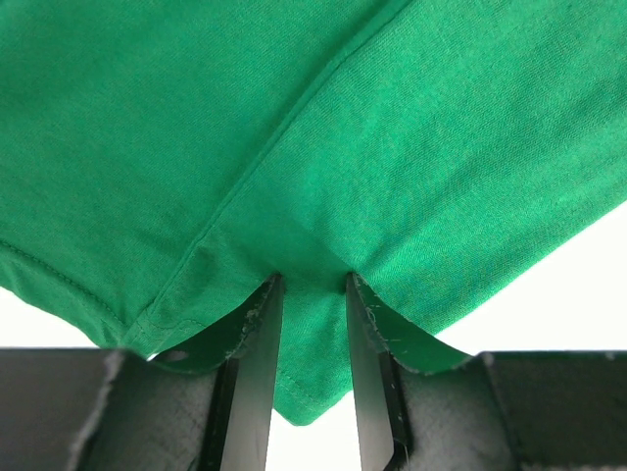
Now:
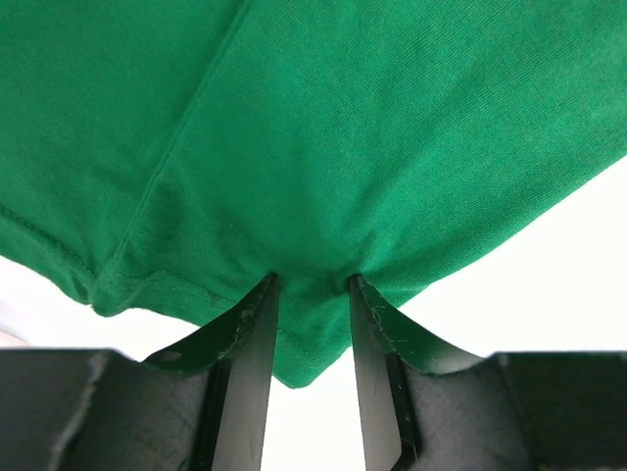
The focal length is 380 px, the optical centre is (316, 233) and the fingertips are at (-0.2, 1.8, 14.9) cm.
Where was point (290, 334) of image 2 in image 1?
[297, 381]
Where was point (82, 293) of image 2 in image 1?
[111, 342]
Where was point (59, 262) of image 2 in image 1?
[92, 314]
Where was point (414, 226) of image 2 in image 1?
[416, 284]
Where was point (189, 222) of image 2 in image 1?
[219, 278]
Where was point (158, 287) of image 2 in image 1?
[181, 334]
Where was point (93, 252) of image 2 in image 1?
[125, 304]
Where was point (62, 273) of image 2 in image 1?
[92, 323]
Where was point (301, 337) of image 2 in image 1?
[307, 385]
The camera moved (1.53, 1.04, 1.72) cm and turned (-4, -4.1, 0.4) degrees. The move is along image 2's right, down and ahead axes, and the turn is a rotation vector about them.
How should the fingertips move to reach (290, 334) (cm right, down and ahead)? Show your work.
Same point in image 1: (297, 381)
Lens distortion: small
Without the rotation = (297, 381) rotated by (4, 4.1, -0.4) degrees = (325, 351)
Parallax in x = 325 − 290 = 35 px
Pixels from centre = 325 − 316 = 9 px
Depth = (focal length × move right − pixels from centre × move ahead) / parallax = (380 × 1.53 − 9 × 1.72) / 35 = (581.4 − 15.48) / 35 = 565.92 / 35 = 16.2 cm
Right of the camera = (x − centre x) × depth / focal length = (290 − 316) × 16.2 / 380 = -1.1 cm
Down from the camera = (y − centre y) × depth / focal length = (334 − 233) × 16.2 / 380 = 4.3 cm
From the fingertips = (right, down, depth) − fingertips = (-1.1, 4.3, 16.2) − (-0.2, 1.8, 14.9) = (-0.9, 2.5, 1.3) cm
Between the fingers? no
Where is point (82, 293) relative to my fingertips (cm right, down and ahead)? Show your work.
Same point in image 1: (111, 342)
Lens distortion: small
Without the rotation = (111, 342) rotated by (4, 4.1, -0.4) degrees = (149, 312)
Parallax in x = 149 − 82 = 67 px
Pixels from centre = 149 − 316 = -167 px
Depth = (focal length × move right − pixels from centre × move ahead) / parallax = (380 × 1.53 − (-167) × 1.72) / 67 = (581.4 − (-287.24)) / 67 = 868.64 / 67 = 13.0 cm
Right of the camera = (x − centre x) × depth / focal length = (82 − 316) × 13.0 / 380 = -8.0 cm
Down from the camera = (y − centre y) × depth / focal length = (293 − 233) × 13.0 / 380 = 2.1 cm
From the fingertips = (right, down, depth) − fingertips = (-8.0, 2.1, 13.0) − (-0.2, 1.8, 14.9) = (-7.8, 0.3, -1.9) cm
Between the fingers? no
